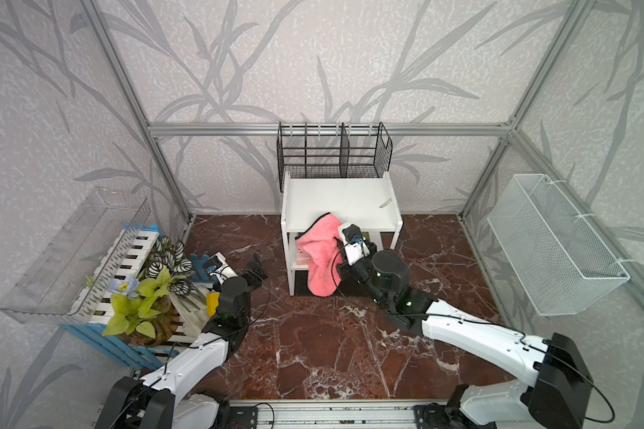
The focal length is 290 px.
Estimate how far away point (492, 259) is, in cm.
110.8
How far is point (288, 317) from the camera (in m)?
0.944
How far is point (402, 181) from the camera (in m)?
1.166
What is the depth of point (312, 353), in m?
0.871
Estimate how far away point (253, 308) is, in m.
0.959
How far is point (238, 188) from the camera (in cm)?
118.0
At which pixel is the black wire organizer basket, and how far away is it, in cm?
(352, 148), 104.1 cm
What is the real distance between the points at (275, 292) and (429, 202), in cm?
75.6
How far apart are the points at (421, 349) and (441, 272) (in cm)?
31.3
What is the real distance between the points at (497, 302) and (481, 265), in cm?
15.1
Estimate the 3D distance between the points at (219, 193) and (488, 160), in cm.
103.9
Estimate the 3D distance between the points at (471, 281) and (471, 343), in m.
0.608
